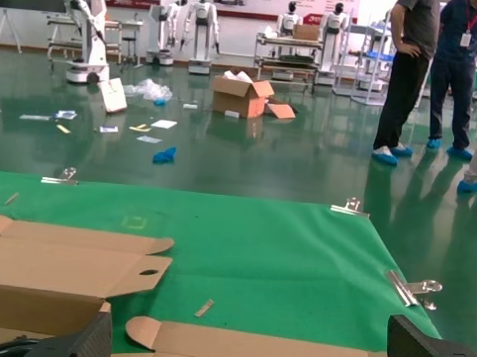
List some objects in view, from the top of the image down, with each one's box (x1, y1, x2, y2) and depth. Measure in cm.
- white humanoid robot: [318, 3, 348, 84], 574.5 cm
- brown cardboard box: [293, 24, 320, 42], 596.8 cm
- brown cardboard box: [212, 76, 274, 119], 426.7 cm
- small cardboard scrap: [267, 103, 296, 120], 465.8 cm
- metal binder clip: [42, 167, 78, 185], 85.0 cm
- metal binder clip: [386, 270, 442, 311], 54.0 cm

